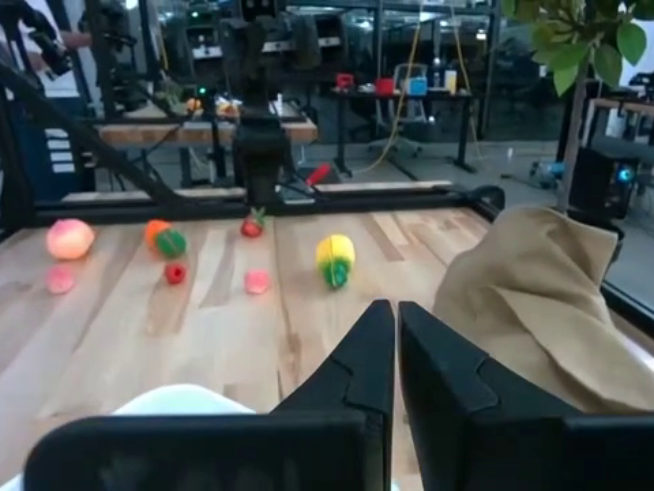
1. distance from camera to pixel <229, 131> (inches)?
The distance from the camera to pixel <229, 131> is 66.6in.
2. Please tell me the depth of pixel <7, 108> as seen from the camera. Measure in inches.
Pixel <7, 108> appears at a camera distance of 25.1in.
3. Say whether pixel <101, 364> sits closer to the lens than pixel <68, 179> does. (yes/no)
Yes
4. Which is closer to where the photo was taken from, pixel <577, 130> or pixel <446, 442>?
Between pixel <577, 130> and pixel <446, 442>, the lens is nearest to pixel <446, 442>.
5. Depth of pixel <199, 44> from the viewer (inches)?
Judging by eye, pixel <199, 44> is 19.4in from the camera.
